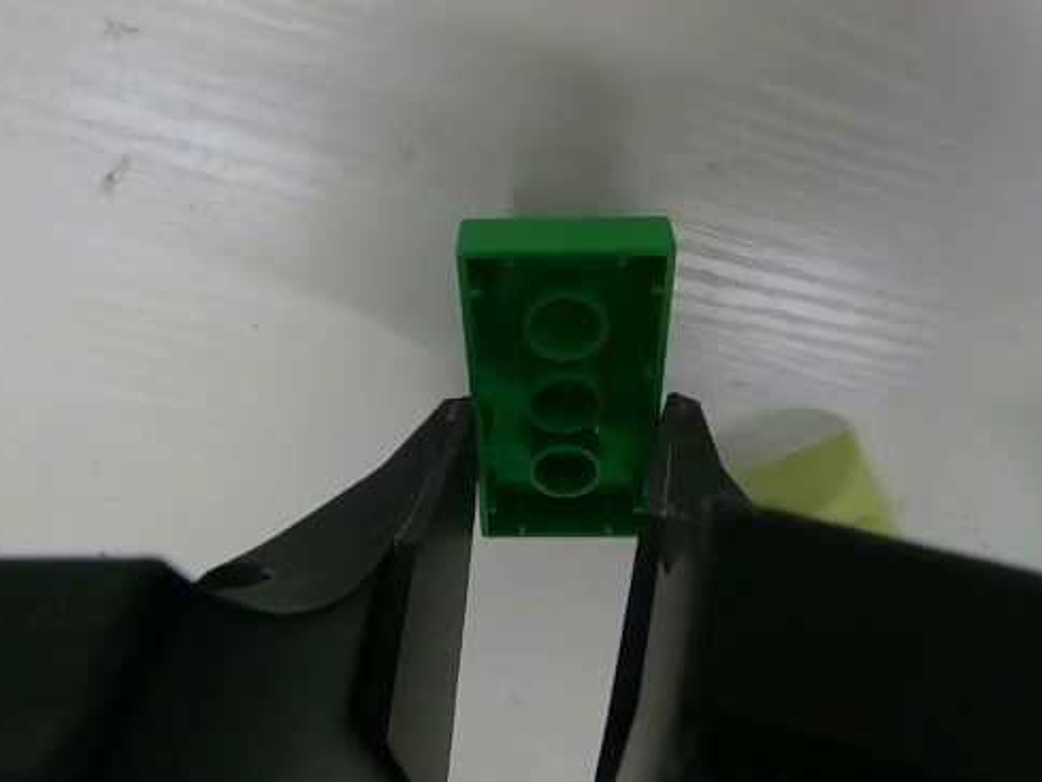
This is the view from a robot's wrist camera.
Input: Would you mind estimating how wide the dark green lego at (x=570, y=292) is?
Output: Approximately 3.1 centimeters.
